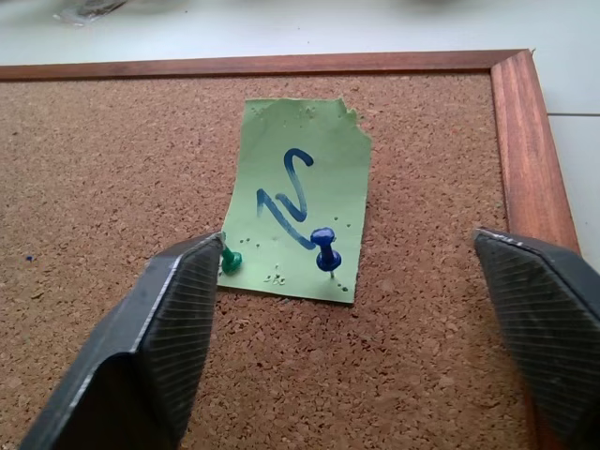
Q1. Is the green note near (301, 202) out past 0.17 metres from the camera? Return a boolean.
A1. false

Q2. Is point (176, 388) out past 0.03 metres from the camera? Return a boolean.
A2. true

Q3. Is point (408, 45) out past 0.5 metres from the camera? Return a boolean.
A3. false

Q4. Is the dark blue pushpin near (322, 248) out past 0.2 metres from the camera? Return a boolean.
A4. false

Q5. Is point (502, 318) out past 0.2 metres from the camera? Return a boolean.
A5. false

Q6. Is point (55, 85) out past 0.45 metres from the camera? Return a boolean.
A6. false

